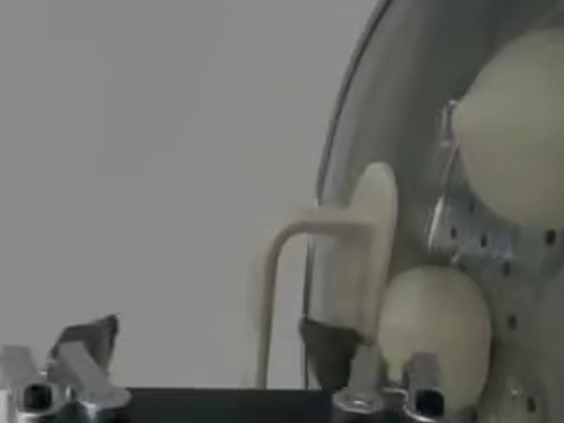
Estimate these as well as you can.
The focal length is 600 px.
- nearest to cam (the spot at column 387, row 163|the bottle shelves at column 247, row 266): not in the image
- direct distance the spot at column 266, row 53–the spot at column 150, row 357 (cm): 30.8
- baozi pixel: column 554, row 123
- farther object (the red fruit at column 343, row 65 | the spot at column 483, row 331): no red fruit in this image
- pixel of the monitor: not in the image
